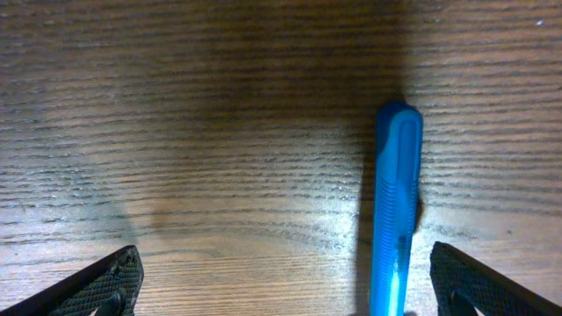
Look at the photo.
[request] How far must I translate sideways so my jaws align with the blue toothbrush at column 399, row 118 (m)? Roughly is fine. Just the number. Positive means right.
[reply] +0.03
